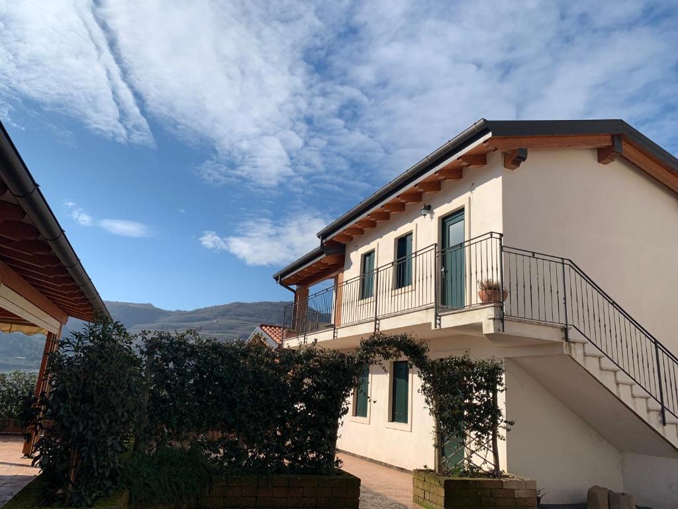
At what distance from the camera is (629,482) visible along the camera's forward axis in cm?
917

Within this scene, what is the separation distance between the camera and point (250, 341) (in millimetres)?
7543

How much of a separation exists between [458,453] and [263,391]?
4813 millimetres

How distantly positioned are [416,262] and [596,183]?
13.8 ft

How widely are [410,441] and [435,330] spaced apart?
11.5 feet

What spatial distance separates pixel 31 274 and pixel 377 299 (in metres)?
7.31

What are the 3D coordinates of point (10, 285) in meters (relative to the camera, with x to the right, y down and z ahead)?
(-4.75, 0.45, 7.21)

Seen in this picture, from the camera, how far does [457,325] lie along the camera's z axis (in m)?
8.46

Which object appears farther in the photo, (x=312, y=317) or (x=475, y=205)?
(x=312, y=317)

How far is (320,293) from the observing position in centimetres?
1481

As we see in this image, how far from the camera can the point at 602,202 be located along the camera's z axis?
10711 mm

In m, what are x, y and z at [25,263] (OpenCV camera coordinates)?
(-4.28, 0.12, 6.80)

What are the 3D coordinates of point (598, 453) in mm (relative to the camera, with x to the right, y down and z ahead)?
(4863, 3723, 9336)

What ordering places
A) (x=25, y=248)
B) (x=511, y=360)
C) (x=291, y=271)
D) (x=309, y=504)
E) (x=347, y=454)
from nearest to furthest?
(x=25, y=248), (x=309, y=504), (x=511, y=360), (x=347, y=454), (x=291, y=271)

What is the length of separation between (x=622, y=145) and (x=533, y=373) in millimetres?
5467

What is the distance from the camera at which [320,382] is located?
24.4 ft

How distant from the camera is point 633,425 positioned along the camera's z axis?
27.8 ft

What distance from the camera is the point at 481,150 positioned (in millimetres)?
9688

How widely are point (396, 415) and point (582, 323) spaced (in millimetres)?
4989

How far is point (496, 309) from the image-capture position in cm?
781

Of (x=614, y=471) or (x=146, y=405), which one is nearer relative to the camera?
(x=146, y=405)

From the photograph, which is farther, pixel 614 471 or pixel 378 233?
pixel 378 233

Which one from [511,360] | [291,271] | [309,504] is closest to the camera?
[309,504]
